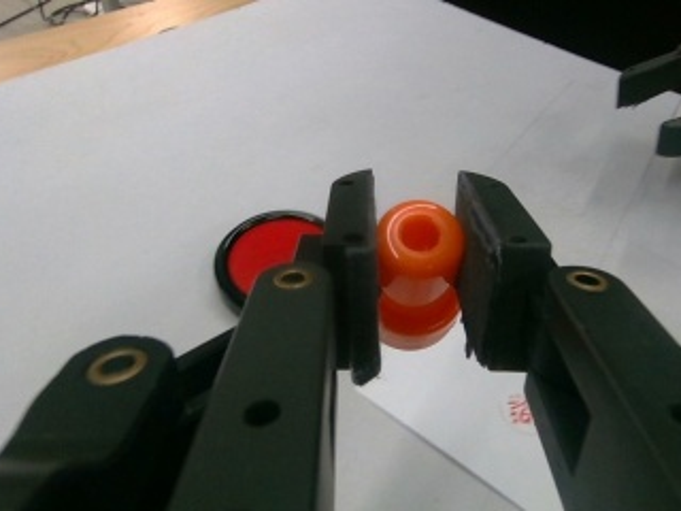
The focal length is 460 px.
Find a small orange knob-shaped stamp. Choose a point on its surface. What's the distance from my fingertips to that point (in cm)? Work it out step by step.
Where the fingertips would meet: pixel (403, 235), depth: about 10.8 cm
Small orange knob-shaped stamp: pixel (418, 228), depth: about 10.2 cm
Forward = object depth - fingertip depth = 10.2 - 10.8 = -0.6 cm
Right of the fingertips: about 0.3 cm
Down from the fingertips: about -0.1 cm
Distance = sqrt(forward^2 + right^2 + down^2) = sqrt((-0.6)^2 + 0.3^2 + (-0.1)^2) = 0.7 cm
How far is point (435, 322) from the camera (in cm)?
10.5
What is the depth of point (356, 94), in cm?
36.2
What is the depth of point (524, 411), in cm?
20.5
